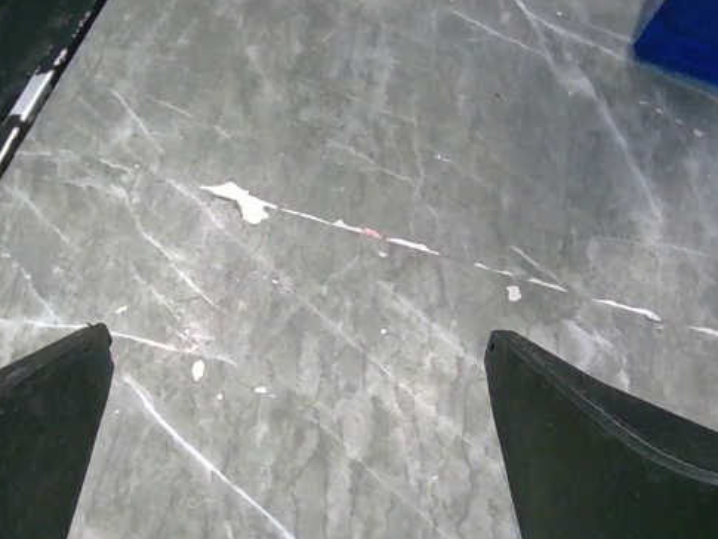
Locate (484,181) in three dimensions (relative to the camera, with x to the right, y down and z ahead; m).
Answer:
(0.060, -0.042, 0.311)

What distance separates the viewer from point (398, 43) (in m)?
0.34

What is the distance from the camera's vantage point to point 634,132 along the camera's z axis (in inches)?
12.70

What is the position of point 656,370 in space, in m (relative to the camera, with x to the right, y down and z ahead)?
(0.125, 0.043, 0.278)

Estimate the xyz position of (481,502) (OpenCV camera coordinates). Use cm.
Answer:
(4.8, 9.2, 25.7)

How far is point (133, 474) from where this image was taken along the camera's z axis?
0.848ft

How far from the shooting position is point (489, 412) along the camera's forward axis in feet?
0.89

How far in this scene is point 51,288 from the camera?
0.947 ft

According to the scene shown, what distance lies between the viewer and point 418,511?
255 millimetres

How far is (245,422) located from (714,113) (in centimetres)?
27.2

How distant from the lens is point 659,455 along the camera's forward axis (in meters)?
0.08

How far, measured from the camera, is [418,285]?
291mm

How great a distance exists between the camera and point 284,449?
0.864 ft

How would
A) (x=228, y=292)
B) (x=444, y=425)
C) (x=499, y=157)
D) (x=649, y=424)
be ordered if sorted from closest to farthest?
(x=649, y=424), (x=444, y=425), (x=228, y=292), (x=499, y=157)

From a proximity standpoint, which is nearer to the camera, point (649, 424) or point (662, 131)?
point (649, 424)

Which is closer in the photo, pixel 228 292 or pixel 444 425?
pixel 444 425

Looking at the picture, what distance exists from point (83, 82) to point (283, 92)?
0.11 metres

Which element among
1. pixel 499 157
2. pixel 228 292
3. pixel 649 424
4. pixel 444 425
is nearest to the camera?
pixel 649 424

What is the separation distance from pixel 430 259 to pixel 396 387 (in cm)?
6.1

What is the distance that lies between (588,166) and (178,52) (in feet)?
0.72

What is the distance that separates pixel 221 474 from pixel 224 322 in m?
0.07

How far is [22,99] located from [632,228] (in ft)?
1.03
